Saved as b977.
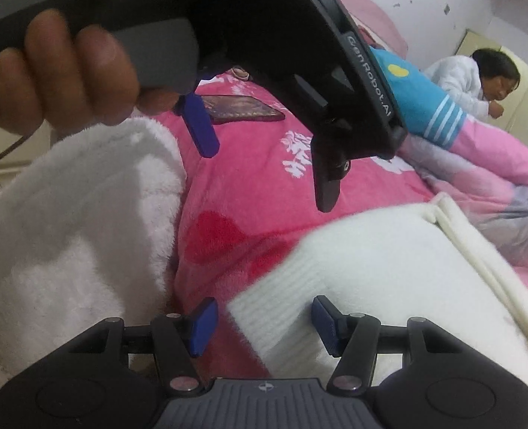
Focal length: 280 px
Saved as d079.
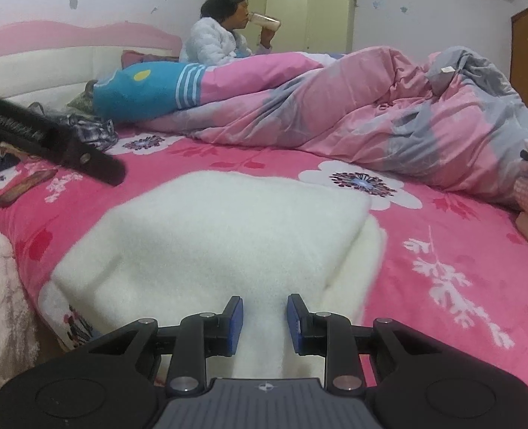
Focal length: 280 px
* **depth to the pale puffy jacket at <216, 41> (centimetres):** 105.3
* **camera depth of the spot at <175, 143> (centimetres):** 72.4
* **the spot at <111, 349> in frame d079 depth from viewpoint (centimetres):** 6.7
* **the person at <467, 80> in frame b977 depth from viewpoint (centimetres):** 79.5
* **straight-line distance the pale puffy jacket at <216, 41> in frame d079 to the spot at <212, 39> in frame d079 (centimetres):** 2.5
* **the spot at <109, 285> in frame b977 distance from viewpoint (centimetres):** 15.2
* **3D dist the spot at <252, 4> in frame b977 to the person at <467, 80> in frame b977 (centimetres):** 117.6
